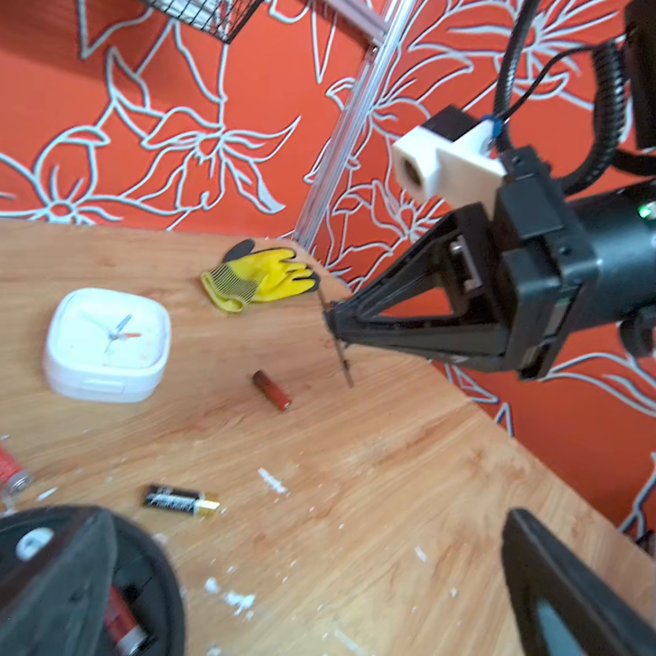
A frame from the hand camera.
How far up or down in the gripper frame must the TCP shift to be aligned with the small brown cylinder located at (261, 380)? 0.169 meters down.
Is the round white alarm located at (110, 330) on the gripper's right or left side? Left.
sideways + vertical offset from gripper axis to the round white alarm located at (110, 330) 0.180 meters left / 0.089 meters down.
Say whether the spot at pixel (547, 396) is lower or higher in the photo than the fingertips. Higher.
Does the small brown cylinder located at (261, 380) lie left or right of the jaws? Left.
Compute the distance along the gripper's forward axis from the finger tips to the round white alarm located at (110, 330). Around 0.238 meters.
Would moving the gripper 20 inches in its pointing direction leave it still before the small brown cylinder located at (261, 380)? No.
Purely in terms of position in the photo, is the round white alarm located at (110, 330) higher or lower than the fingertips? Higher.
